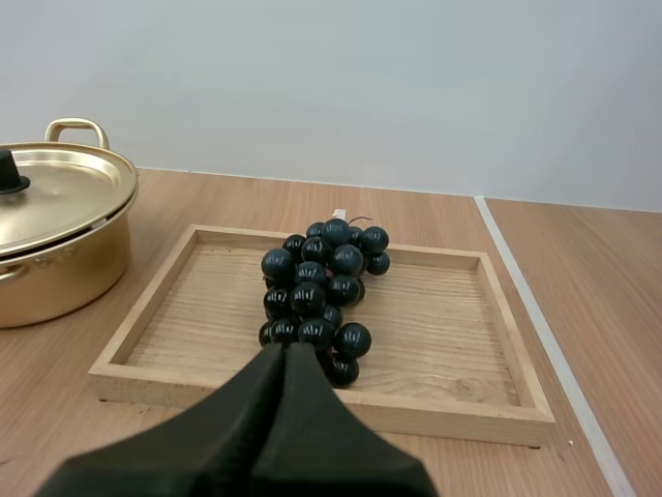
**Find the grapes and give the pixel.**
[310, 297]

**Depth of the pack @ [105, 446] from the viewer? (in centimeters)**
I can't tell, because I don't see any pack.

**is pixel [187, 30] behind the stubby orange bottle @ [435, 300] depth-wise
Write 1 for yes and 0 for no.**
I don't see the stubby orange bottle anywhere in the frame.

